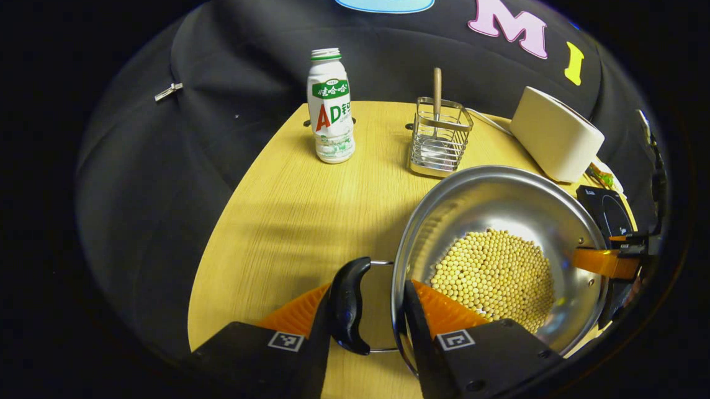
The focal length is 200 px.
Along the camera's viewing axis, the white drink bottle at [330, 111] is 23.4 cm out.
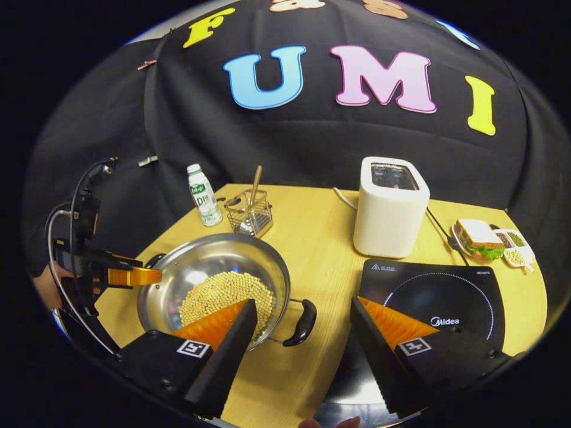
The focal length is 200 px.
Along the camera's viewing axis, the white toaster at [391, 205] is 28.1 cm out.
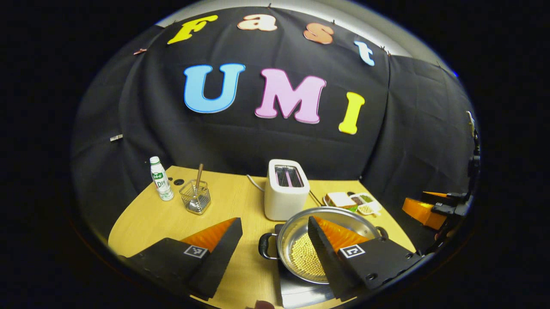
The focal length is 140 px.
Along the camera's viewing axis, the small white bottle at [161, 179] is 37.3 cm out.
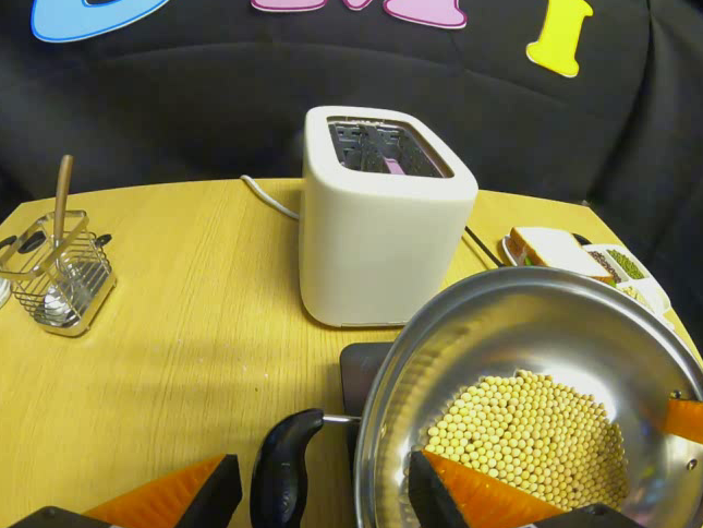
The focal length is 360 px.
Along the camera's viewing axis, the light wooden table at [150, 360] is 26.6 cm out.
